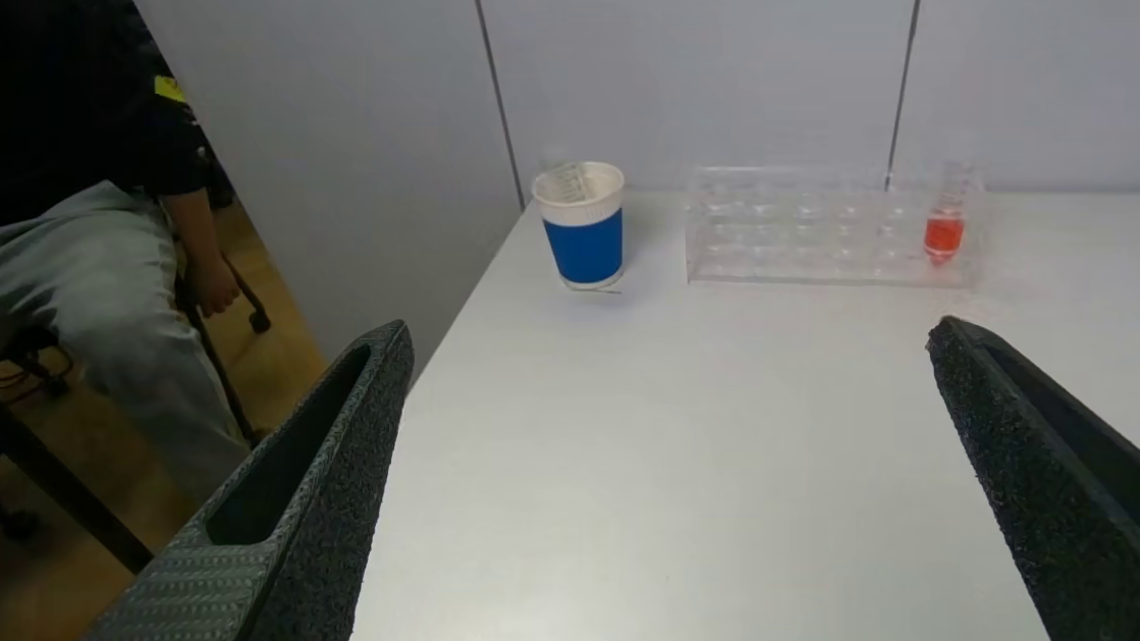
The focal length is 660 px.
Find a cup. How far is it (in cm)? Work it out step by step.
Pixel: (581, 221)
Opposite edges: (571, 165), (610, 282)
Apparent span = sqrt((610 - 571)^2 + (282 - 165)^2) = 123 px
Physical span ≈ 11.0 cm
Depth = focal length * physical span / apparent span = 660 * 11.0 / 123 = 59.0 cm
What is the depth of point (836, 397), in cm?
47.1
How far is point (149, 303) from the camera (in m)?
1.065
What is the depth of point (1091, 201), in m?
0.639
